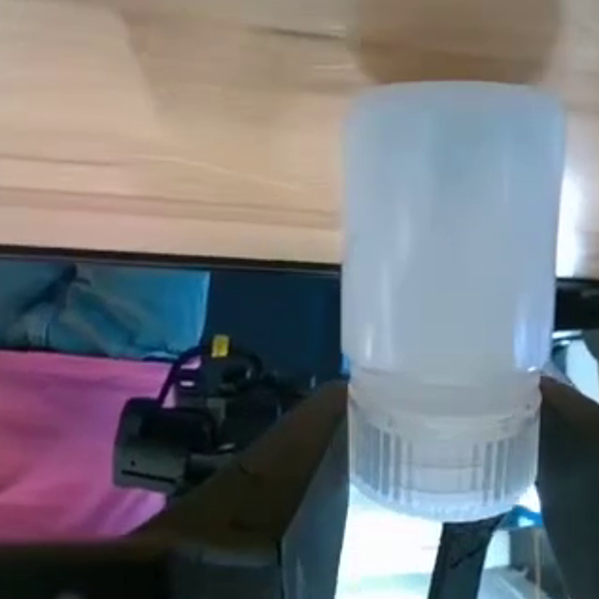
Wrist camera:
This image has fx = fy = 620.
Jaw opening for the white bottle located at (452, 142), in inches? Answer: Something like 1.3in.
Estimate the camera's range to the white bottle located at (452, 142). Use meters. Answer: About 0.085m from the camera.
